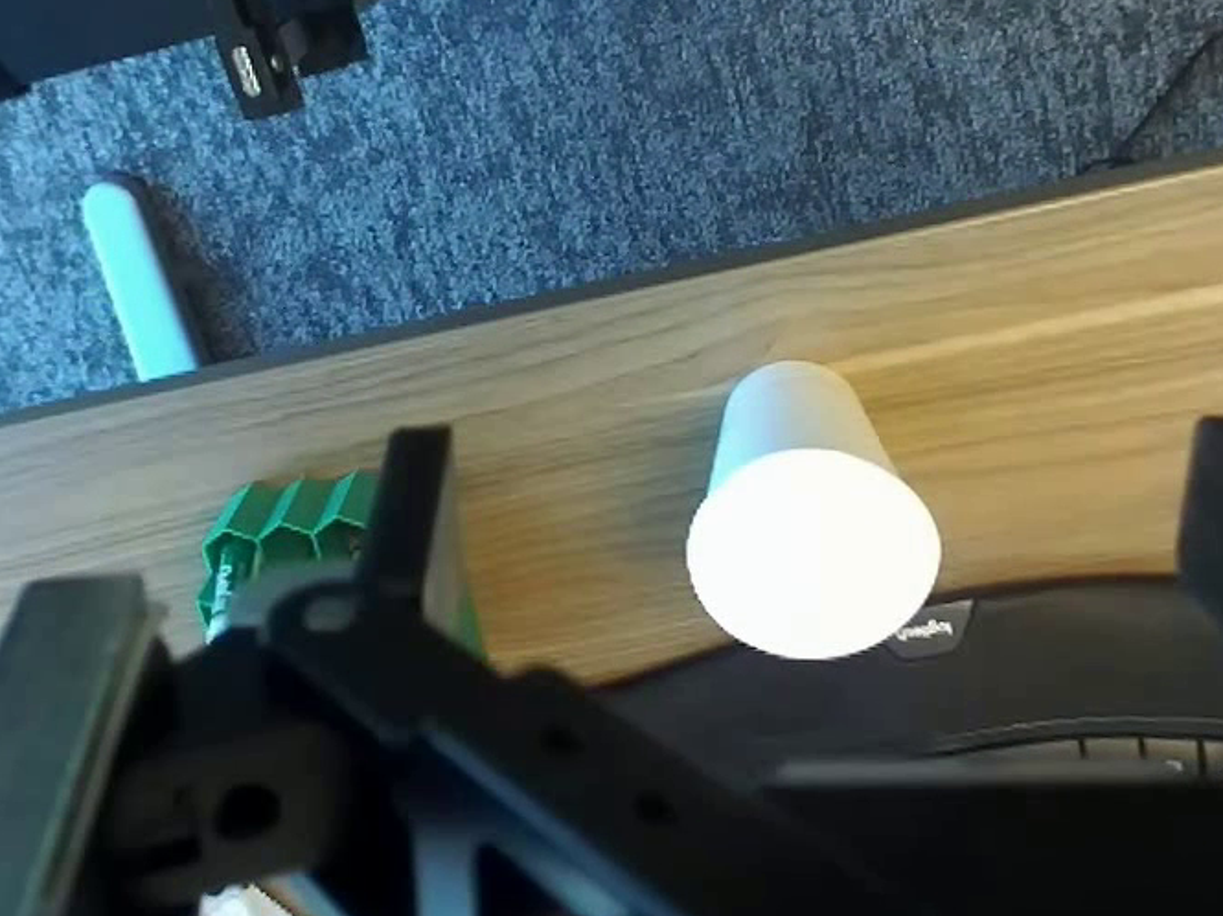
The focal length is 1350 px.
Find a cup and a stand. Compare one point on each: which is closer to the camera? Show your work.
Cup: pixel (810, 543), depth ≈ 48.6 cm
Stand: pixel (293, 517), depth ≈ 59.0 cm
Comparison: 48.6 < 59.0
Answer: cup
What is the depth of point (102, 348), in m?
1.439
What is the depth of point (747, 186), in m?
1.351
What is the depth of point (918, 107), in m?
1.311
